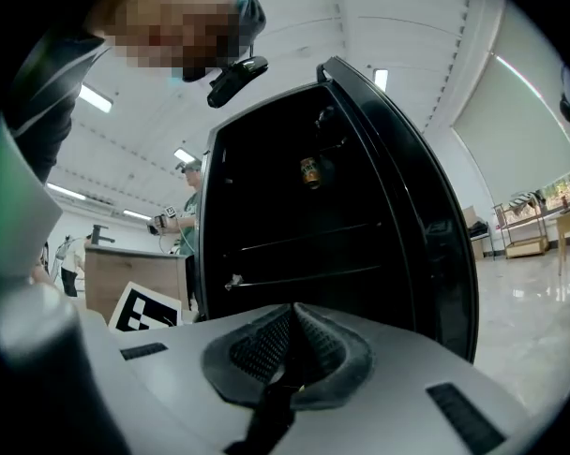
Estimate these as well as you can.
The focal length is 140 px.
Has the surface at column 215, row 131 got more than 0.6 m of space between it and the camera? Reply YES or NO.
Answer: NO.
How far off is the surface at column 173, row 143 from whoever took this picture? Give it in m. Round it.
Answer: 2.2 m.
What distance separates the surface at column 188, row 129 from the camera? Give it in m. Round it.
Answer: 2.0 m.
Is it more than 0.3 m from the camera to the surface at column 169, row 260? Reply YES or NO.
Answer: YES.
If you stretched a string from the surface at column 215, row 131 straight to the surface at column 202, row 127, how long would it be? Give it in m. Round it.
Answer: 2.6 m.
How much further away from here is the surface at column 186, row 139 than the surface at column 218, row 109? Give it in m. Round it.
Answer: 0.4 m.
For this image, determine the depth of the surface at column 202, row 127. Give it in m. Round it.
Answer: 2.1 m.
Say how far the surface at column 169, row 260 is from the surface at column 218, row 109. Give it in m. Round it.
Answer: 2.4 m.
